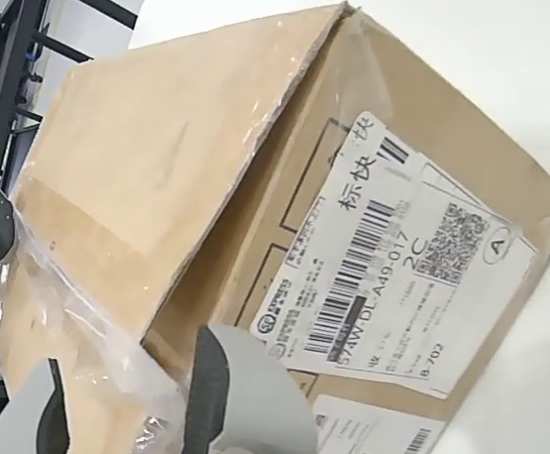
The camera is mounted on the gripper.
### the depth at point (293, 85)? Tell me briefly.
The camera sees point (293, 85) at a depth of 0.159 meters.

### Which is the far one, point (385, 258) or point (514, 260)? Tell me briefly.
Of point (385, 258) and point (514, 260), the one with the larger depth is point (514, 260).

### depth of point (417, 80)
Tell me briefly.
Point (417, 80) appears at a camera distance of 0.179 meters.

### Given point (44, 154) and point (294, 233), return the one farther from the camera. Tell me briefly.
Of point (44, 154) and point (294, 233), the one with the larger depth is point (44, 154).

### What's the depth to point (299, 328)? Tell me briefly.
Relative to the camera, point (299, 328) sits at a depth of 0.182 meters.

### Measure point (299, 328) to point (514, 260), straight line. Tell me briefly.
As the crow flies, point (299, 328) to point (514, 260) is 0.114 meters.

